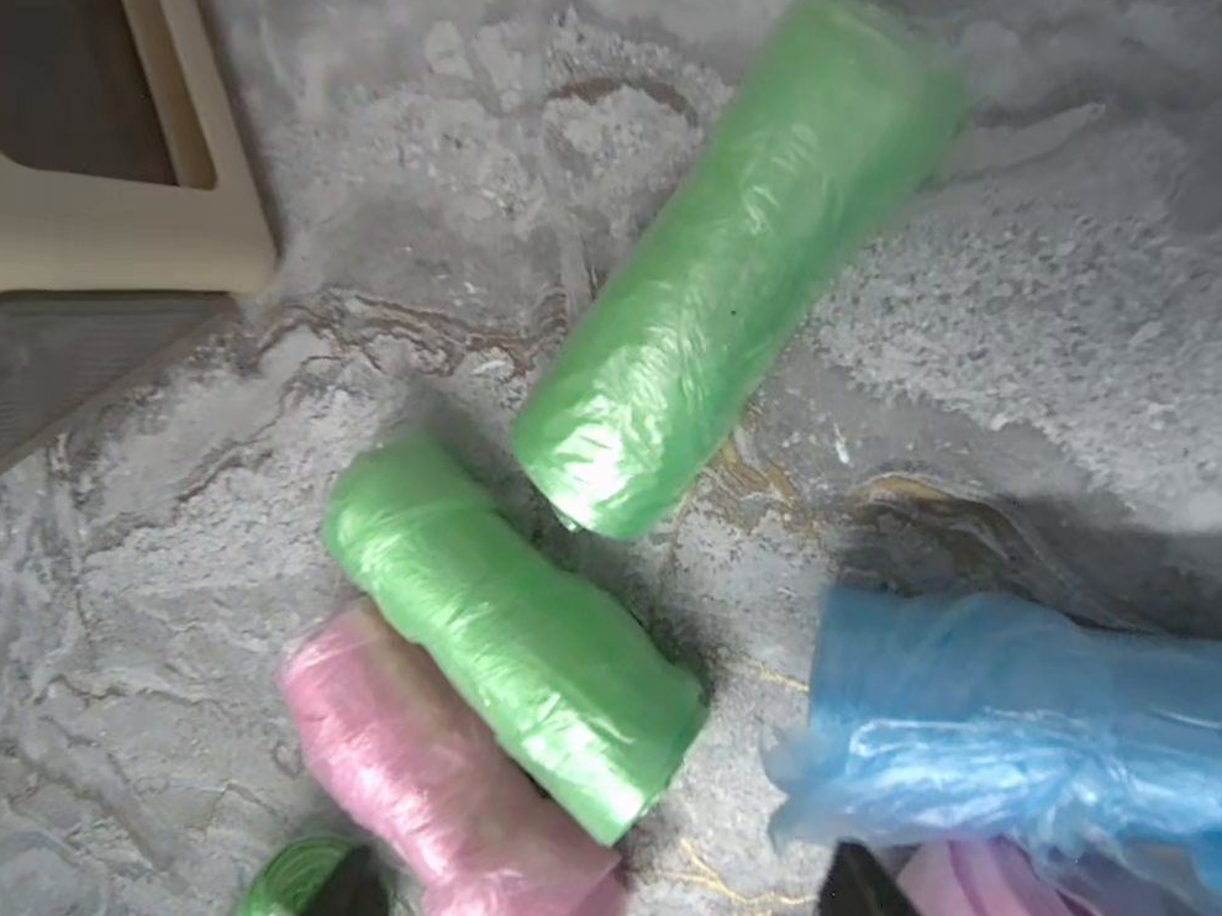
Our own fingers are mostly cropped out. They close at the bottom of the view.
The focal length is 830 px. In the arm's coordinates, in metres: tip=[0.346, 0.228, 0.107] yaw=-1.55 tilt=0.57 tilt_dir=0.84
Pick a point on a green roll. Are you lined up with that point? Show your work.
Green roll: pixel (501, 673)
Going straight down, the gripper lands at: (806, 625)
Offset right in the image ≈ -0.061 m
Offset up in the image ≈ -0.010 m
Image right, in the arm's axes = (cos(yaw), sin(yaw)) = (cos(-1.55), sin(-1.55)) = (0.021, -1.000)
Image up, in the arm's axes = (-sin(yaw), cos(yaw)) = (1.000, 0.021)
Move = offset right * image right + offset up * image up = -0.061 * (0.021, -1.000) + (-0.010) * (1.000, 0.021) = (-0.011, 0.061) m
Target = tip + move = (0.346, 0.228) + (-0.011, 0.061) = (0.335, 0.289) m
Distance to move = sqrt((-0.011)^2 + 0.061^2) = 0.062 m
Lined up (within 0.02 m)? 0.062 >= 0.02, so no
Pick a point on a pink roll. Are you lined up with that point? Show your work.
Pink roll: pixel (448, 826)
Going straight down, the gripper lands at: (806, 625)
Offset right in the image ≈ -0.078 m
Offset up in the image ≈ -0.048 m
Image right, in the arm's axes = (cos(yaw), sin(yaw)) = (cos(-1.55), sin(-1.55)) = (0.021, -1.000)
Image up, in the arm's axes = (-sin(yaw), cos(yaw)) = (1.000, 0.021)
Move = offset right * image right + offset up * image up = -0.078 * (0.021, -1.000) + (-0.048) * (1.000, 0.021) = (-0.050, 0.077) m
Target = tip + move = (0.346, 0.228) + (-0.050, 0.077) = (0.296, 0.305) m
Distance to move = sqrt((-0.050)^2 + 0.077^2) = 0.092 m
Lined up (within 0.02 m)? 0.092 >= 0.02, so no
